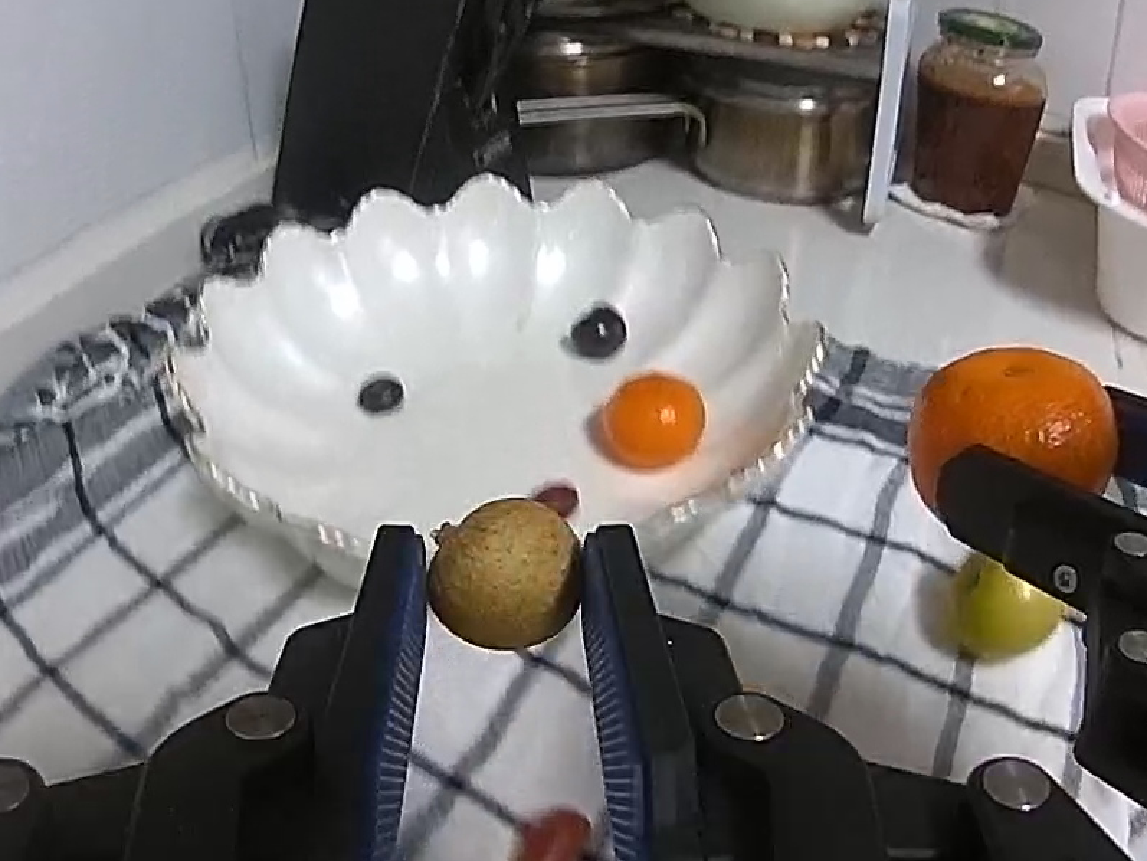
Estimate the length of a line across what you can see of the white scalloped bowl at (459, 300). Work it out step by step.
Real span ≈ 27.8 cm
Opposite edges: (171, 409), (821, 332)
Span in the image = √((821 − 171)² + (409 − 332)²) = 655 px
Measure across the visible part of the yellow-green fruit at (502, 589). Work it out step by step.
Real span ≈ 2.1 cm
Opposite edges: (502, 500), (502, 648)
Span in the image = 648 − 500 = 148 px
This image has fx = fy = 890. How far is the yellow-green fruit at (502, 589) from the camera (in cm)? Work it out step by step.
Depth = focal length × real span ÷ span in the image = 890 × 2.1 ÷ 148 = 12.6 cm
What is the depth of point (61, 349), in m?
0.46
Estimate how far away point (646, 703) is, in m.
0.08
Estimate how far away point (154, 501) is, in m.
0.39
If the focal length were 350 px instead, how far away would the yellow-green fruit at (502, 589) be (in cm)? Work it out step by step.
Depth = focal length × real span ÷ span in the image = 350 × 2.1 ÷ 148 = 5.0 cm
